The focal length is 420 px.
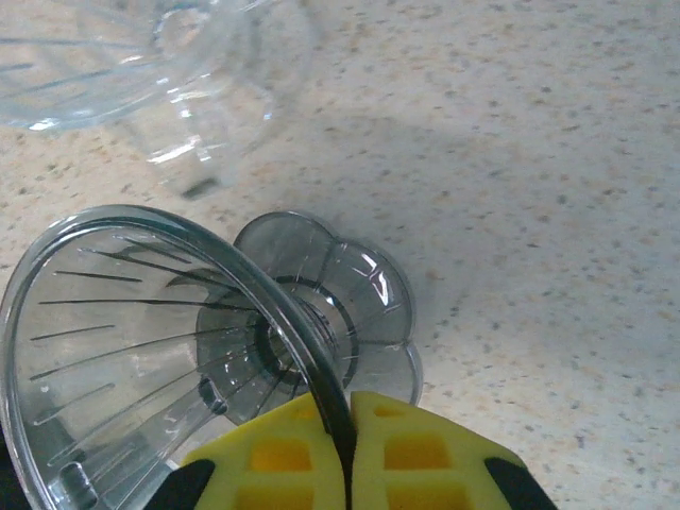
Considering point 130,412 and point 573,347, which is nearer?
point 130,412

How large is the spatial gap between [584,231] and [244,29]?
0.163m

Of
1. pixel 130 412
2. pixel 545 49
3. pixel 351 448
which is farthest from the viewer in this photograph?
pixel 545 49

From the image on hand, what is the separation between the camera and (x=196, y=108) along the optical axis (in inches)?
6.94

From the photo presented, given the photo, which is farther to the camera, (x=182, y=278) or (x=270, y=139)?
(x=270, y=139)

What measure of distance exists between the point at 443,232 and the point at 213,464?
13.2 centimetres

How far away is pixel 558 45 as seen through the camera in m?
0.163

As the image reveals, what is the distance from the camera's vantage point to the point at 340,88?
17.1 cm

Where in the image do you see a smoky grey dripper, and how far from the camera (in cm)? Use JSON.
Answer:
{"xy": [138, 340], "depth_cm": 13.9}

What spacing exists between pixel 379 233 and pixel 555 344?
0.085 meters

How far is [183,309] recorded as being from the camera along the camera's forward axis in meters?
0.146

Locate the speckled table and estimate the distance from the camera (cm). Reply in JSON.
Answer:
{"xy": [554, 159], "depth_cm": 16.6}

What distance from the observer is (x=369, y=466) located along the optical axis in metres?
0.061

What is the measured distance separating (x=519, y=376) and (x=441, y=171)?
91mm

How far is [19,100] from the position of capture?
0.596ft

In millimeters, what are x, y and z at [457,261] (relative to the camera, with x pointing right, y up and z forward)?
(48, -1, 171)

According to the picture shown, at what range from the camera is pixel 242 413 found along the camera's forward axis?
15.7 cm

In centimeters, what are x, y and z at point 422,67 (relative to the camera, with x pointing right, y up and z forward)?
(3.3, 7.8, 16.8)

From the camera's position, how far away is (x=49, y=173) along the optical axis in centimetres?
18.3
